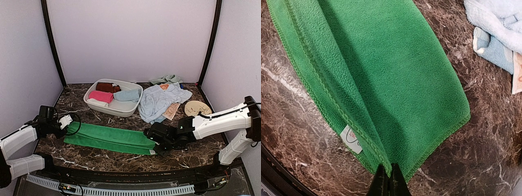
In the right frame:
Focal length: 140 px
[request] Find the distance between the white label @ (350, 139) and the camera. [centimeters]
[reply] 11.9 cm
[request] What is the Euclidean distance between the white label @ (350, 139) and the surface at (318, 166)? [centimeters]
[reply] 5.7 cm
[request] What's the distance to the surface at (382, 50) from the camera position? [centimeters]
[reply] 12.6 cm
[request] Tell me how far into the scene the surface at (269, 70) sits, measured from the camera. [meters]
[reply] 0.109 m
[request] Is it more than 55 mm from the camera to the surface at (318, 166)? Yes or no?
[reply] yes
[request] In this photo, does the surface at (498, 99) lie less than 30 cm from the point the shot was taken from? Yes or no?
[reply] yes
